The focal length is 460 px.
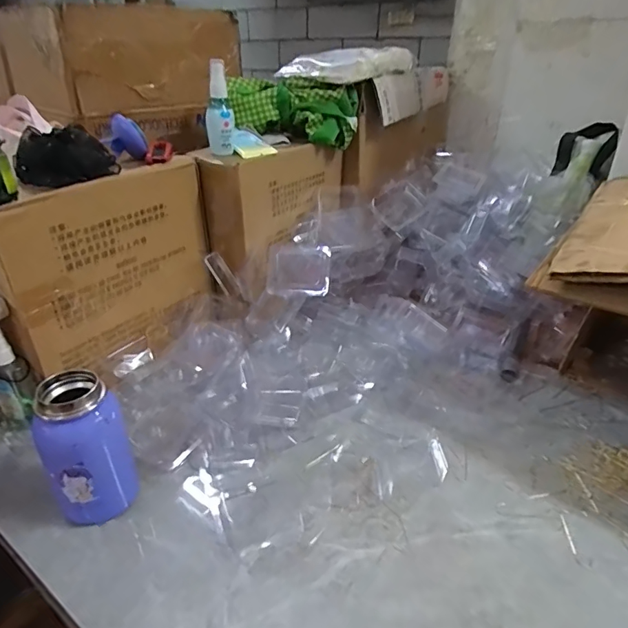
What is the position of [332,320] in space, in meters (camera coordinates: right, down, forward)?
(0.031, 0.011, 0.794)

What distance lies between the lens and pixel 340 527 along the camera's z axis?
455 millimetres

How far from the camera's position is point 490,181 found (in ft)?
2.868

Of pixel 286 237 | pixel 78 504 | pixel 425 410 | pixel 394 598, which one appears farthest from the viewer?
pixel 286 237

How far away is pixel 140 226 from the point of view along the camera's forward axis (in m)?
0.607

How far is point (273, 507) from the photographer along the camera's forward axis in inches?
18.59

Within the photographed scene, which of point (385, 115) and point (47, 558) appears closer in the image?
point (47, 558)

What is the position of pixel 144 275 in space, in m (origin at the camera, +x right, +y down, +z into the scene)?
(-0.231, -0.053, 0.634)

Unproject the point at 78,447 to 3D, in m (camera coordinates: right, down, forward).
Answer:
(-0.207, 0.118, 0.407)

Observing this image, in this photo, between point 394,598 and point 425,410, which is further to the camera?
point 425,410

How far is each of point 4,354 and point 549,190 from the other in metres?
0.896

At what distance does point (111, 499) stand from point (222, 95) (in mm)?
529

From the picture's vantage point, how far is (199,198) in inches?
26.34

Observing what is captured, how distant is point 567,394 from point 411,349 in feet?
0.712

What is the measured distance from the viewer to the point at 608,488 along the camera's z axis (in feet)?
1.624

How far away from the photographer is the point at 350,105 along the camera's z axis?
0.762 meters

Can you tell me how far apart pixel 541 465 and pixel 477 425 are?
0.082 m

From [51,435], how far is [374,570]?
0.309 meters

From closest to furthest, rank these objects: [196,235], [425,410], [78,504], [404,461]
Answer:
[78,504]
[404,461]
[425,410]
[196,235]

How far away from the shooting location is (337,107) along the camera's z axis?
0.753 meters

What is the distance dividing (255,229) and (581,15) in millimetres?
721

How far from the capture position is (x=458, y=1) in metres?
0.978

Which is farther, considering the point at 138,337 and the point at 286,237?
the point at 286,237
